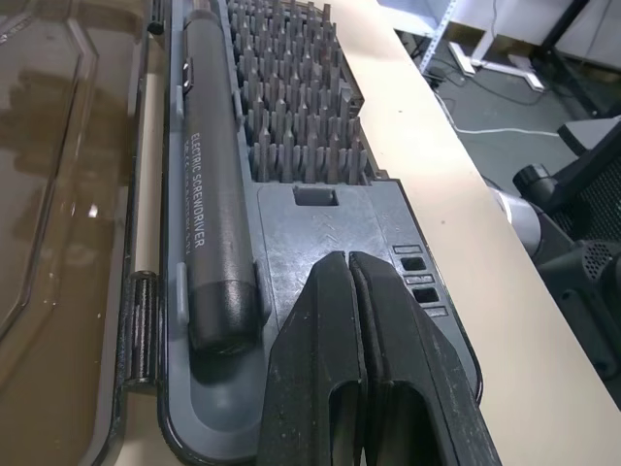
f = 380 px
Point (337, 81) and point (374, 322): which of them is farther from the lens?
=> I think point (337, 81).
Please tell me the depth of the electric screwdriver at (211, 215) as seen from the camera. Roughly is fine.
=> Depth: 102 millimeters.
Of point (569, 288) and point (126, 267), which has the smaller depth?
=> Point (126, 267) is nearer.
What distance is point (535, 344) from the camera at? Roughly is fine.
=> The depth is 132 millimeters.
depth of point (58, 259)
Roughly is fine.
=> Its depth is about 102 millimeters.
